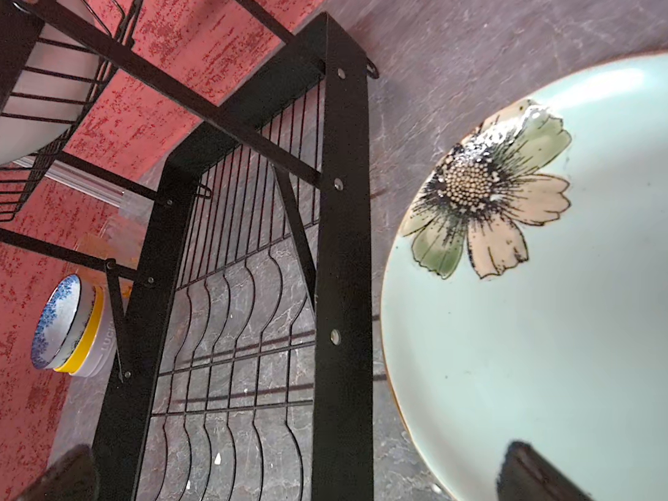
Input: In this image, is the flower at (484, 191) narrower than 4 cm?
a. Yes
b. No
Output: b
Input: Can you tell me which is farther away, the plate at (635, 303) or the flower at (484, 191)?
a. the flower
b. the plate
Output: a
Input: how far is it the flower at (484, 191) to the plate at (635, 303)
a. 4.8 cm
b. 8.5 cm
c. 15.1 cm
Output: b
